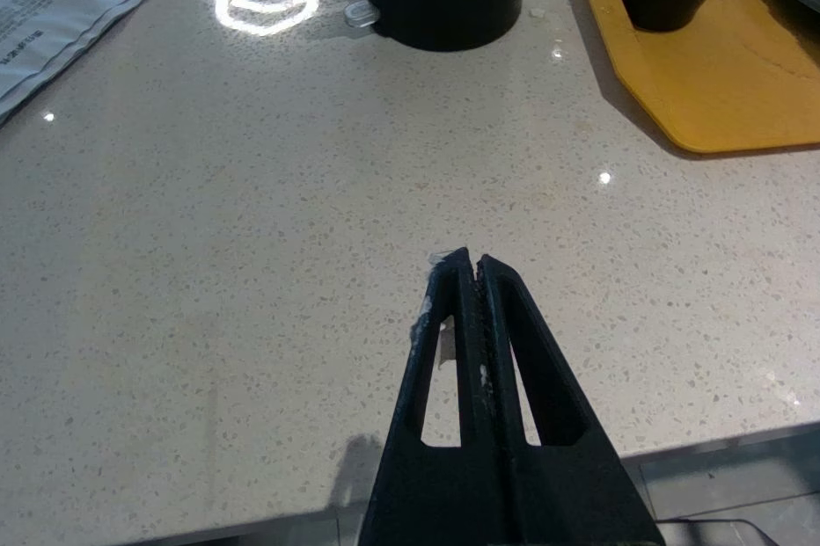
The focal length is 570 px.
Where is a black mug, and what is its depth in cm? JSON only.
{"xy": [442, 10], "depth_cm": 45.4}
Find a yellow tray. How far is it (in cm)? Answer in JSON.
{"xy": [766, 78], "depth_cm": 46.0}
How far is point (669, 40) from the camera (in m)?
0.48
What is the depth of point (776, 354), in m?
0.35
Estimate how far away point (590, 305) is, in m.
0.37
